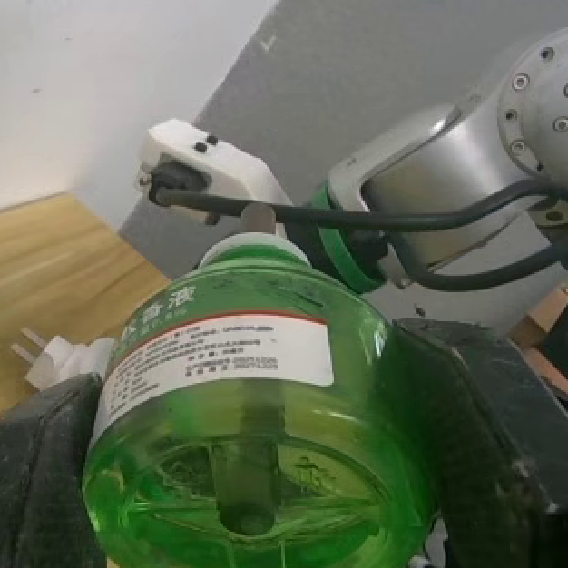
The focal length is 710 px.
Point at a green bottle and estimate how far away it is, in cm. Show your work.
Pixel: (256, 478)
Edge pixels: (88, 464), (402, 390)
Size in the image = √((402 - 88)² + (464 - 390)²) = 323 px
Physical size ≈ 4.0 cm
Depth = focal length · physical size / size in the image = 710 · 4.0 / 323 = 8.8 cm
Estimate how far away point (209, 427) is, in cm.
8.1
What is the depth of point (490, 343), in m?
0.09
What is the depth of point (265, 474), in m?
0.08
